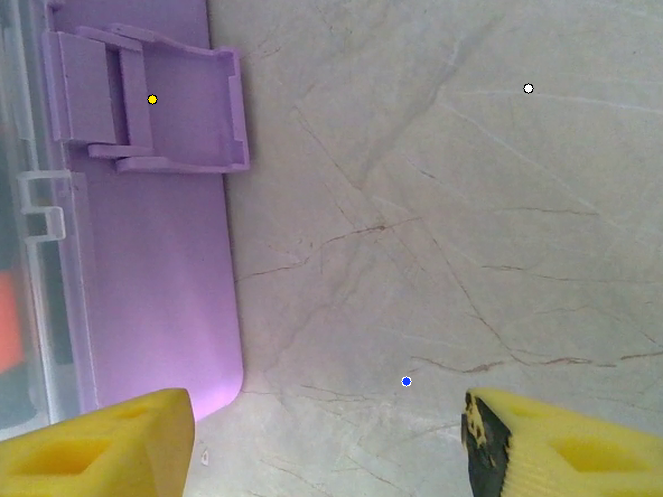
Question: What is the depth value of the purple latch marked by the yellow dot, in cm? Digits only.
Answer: 15.7

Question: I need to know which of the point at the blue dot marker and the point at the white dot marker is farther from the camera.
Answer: point at the blue dot marker

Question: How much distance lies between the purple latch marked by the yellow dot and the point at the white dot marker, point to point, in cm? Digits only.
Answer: 12.4

